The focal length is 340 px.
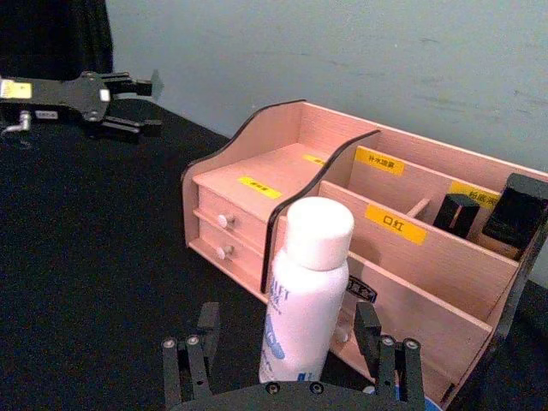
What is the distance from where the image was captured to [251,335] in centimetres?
28.2

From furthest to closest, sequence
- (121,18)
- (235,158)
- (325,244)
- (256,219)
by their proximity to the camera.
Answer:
(121,18) → (235,158) → (256,219) → (325,244)

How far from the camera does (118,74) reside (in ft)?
1.316

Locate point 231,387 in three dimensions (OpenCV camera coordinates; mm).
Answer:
(-29, 132, 243)

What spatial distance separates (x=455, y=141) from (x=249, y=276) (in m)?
0.285

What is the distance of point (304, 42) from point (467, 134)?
0.261 m

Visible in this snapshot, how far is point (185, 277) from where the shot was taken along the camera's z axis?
33.2cm

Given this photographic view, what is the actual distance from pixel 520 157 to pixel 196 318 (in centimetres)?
36.6

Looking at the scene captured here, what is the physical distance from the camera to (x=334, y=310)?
0.632 ft

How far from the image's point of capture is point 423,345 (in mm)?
225

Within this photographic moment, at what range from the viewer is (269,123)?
389 millimetres

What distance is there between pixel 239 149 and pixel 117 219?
6.85 inches

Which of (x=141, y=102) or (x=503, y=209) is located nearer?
(x=503, y=209)

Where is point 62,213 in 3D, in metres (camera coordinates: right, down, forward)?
(-0.255, 0.010, 0.407)

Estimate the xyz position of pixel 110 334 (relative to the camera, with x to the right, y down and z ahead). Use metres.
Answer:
(-0.130, 0.104, 0.271)

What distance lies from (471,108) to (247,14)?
14.86 inches

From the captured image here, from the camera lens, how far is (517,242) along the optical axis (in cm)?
23.7

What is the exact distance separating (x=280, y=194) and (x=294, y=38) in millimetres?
304

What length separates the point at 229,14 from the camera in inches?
22.85

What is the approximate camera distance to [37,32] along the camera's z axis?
80.5 cm

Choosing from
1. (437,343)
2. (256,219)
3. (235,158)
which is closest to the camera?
(437,343)

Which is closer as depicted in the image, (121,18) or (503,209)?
(503,209)

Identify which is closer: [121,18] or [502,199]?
[502,199]
